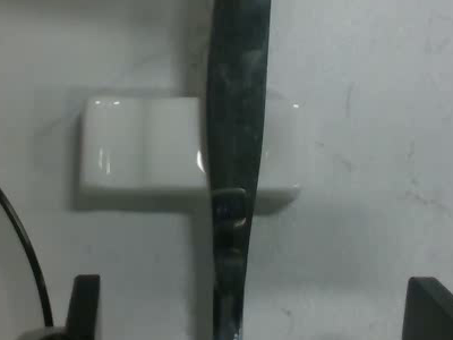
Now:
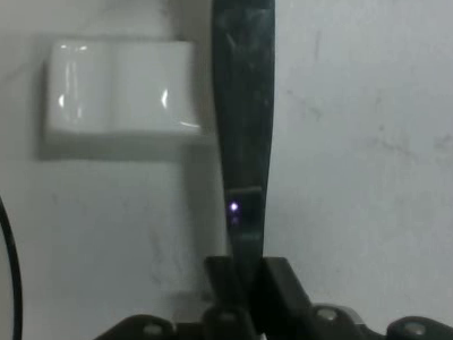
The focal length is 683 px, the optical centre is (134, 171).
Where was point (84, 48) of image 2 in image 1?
[117, 103]
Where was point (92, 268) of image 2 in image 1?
[124, 319]
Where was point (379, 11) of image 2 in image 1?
[412, 64]
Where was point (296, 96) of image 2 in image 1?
[327, 149]
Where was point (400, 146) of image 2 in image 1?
[433, 200]
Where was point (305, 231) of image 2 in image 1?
[336, 285]
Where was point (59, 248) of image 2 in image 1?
hidden
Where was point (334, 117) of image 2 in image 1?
[366, 170]
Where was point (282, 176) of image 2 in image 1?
[313, 229]
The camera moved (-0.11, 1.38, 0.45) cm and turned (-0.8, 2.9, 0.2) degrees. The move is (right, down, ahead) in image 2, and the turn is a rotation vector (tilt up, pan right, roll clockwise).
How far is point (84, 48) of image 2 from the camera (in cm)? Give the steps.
Same point in image 1: (117, 103)
Lens distortion: small
Without the rotation = (117, 103) rotated by (0.8, -2.9, -0.2) degrees = (82, 93)
Shift in y = 93 - 48 = 45 px
Pixels from centre = 93 - 171 = -78 px
Depth = (focal length · move down - pixels from centre · move ahead) / shift = (683 · 1.38 - (-78) · 0.45) / 45 = (942.54 - (-35.1)) / 45 = 977.64 / 45 = 21.7 cm
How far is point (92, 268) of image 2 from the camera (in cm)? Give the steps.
Same point in image 1: (124, 319)
Lens distortion: small
Without the rotation = (124, 319) rotated by (0.8, -2.9, -0.2) degrees = (90, 309)
Shift in y = 309 - 268 = 41 px
Pixels from centre = 309 - 171 = 138 px
Depth = (focal length · move down - pixels from centre · move ahead) / shift = (683 · 1.38 - 138 · 0.45) / 41 = (942.54 - 62.1) / 41 = 880.44 / 41 = 21.5 cm
